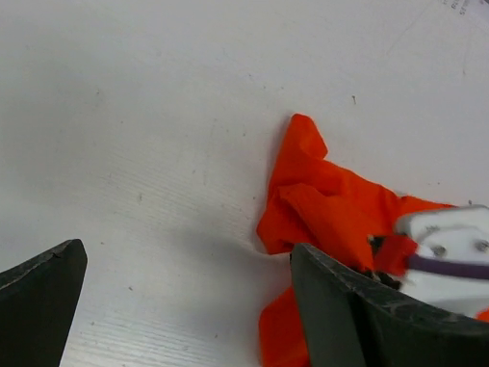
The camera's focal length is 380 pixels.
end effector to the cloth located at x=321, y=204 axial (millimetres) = 139
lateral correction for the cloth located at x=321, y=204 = right
